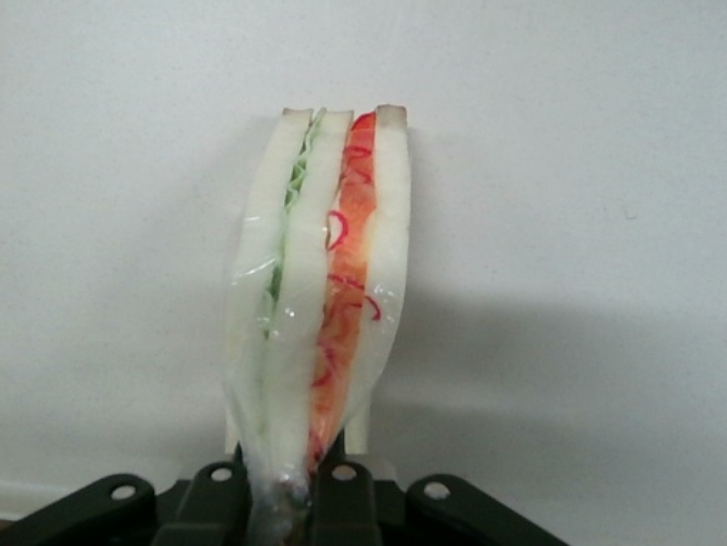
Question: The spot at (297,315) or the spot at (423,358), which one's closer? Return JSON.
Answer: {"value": "spot at (297,315)"}

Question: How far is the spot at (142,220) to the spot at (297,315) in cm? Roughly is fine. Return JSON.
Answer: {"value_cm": 11}

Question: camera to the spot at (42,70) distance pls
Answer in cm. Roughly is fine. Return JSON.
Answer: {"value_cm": 21}

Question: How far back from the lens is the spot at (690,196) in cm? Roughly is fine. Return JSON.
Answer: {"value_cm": 23}

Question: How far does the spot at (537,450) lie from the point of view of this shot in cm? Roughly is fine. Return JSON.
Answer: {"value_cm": 24}

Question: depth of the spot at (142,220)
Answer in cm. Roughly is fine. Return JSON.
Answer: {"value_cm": 22}

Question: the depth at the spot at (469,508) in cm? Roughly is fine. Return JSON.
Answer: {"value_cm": 11}

